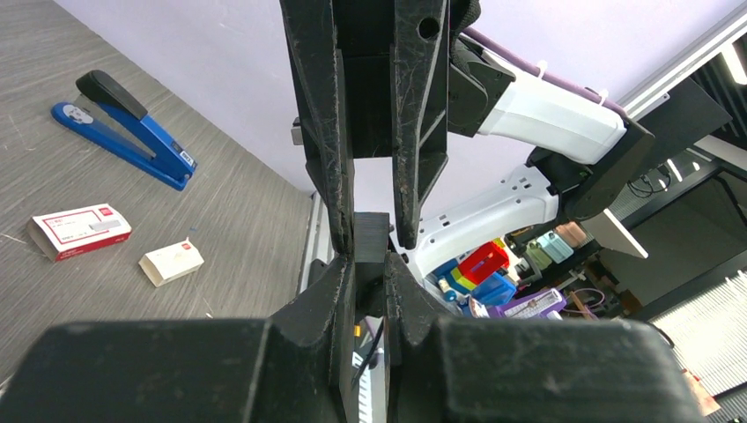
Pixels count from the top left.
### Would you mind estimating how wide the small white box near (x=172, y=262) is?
Approximately 35 mm.

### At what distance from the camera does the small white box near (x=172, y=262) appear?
Approximately 378 mm.

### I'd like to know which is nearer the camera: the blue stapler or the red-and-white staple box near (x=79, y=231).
The red-and-white staple box.

